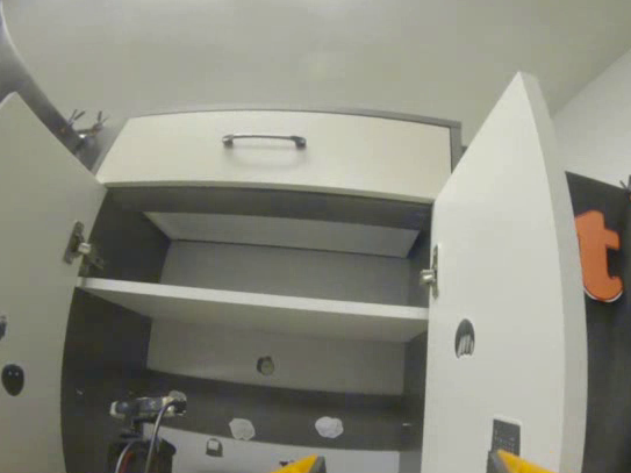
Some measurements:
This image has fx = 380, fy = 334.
Length of the straight line joining pixel (223, 70) and pixel (250, 368)? Report lengths in cm.
186.0 cm
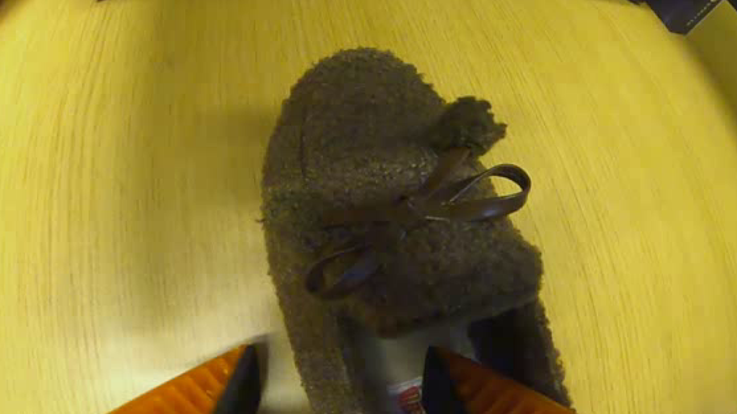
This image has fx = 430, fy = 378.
Length of the straight line joining pixel (569, 355) and pixel (471, 413)? Report lengths in cm.
10.6 cm
